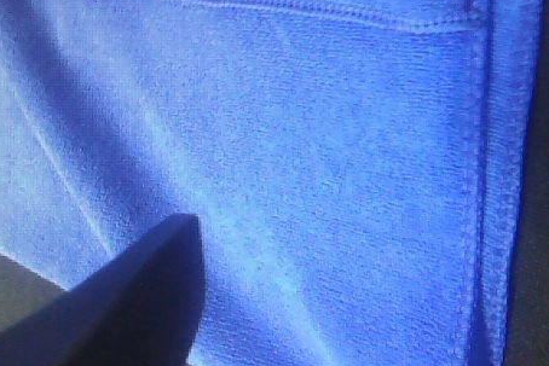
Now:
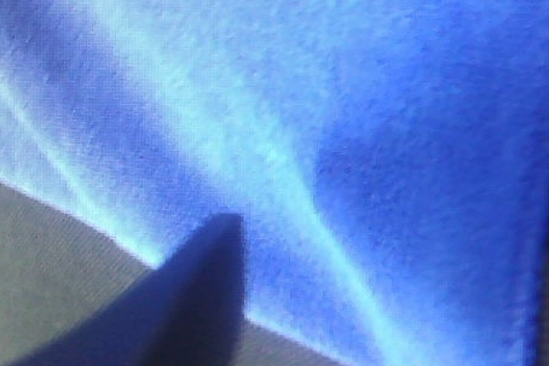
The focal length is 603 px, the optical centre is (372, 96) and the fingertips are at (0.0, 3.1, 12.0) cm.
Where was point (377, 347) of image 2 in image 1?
out of view
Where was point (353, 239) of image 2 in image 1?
[342, 349]
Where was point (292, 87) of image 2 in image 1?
[307, 241]
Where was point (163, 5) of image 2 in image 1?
[223, 176]
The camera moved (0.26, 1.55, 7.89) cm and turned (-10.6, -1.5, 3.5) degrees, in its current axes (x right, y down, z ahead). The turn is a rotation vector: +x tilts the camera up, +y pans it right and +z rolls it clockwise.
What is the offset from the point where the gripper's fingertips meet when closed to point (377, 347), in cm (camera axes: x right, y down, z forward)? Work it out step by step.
Same point in image 1: out of view, so can't triangulate
Estimated depth ≈ 13.9 cm
Right of the camera = (x - centre x) × depth / focal length = (377 - 372) × 13.9 / 603 = 0.1 cm
Down from the camera = (y - centre y) × depth / focal length = (347 - 96) × 13.9 / 603 = 5.8 cm
Offset = (right, down, depth) - fingertips = (0.1, 5.8, 13.9) - (0.0, 3.1, 12.0) = (0.1, 2.7, 1.9) cm
Between the fingers? no
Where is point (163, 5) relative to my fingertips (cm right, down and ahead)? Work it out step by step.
Same point in image 1: (223, 176)
Lens distortion: small
Without the rotation = (223, 176) rotated by (10.6, 1.5, -3.5) degrees = (243, 72)
Shift in x = 243 - 163 = 80 px
Pixels from centre = 243 - 372 = -129 px
Depth = (focal length × move right - pixels from centre × move ahead) / shift = (603 × 0.26 - (-129) × 7.89) / 80 = (156.78 - (-1017.81)) / 80 = 1174.59 / 80 = 14.7 cm
Right of the camera = (x - centre x) × depth / focal length = (163 - 372) × 14.7 / 603 = -5.1 cm
Down from the camera = (y - centre y) × depth / focal length = (5 - 96) × 14.7 / 603 = -2.2 cm
Offset = (right, down, depth) - fingertips = (-5.1, -2.2, 14.7) - (0.0, 3.1, 12.0) = (-5.1, -5.3, 2.7) cm
Between the fingers? no
